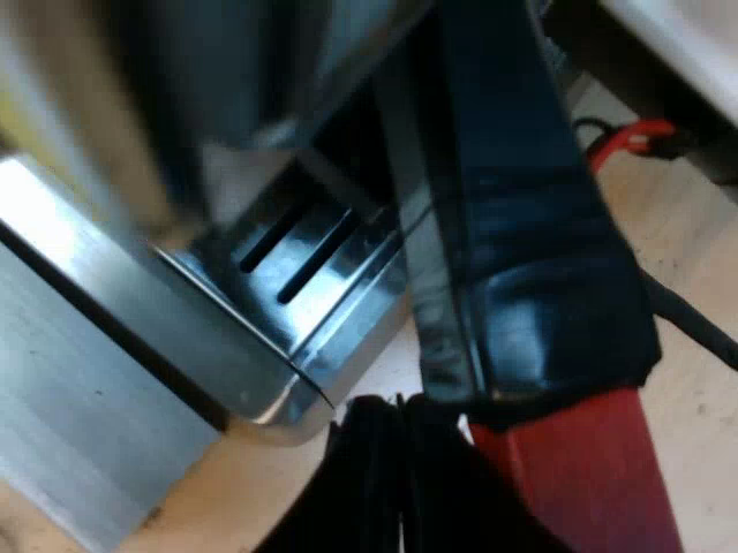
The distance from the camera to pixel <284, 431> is 9.0 inches.
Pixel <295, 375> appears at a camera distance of 8.7 inches.
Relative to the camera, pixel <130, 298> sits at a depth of 8.4 inches.
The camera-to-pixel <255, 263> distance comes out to 8.7 inches.
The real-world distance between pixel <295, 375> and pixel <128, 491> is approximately 2.3 inches.
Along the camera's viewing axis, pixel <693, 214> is 12.7 inches out.
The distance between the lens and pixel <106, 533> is 8.1 inches.
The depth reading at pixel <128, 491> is 8.2 inches.
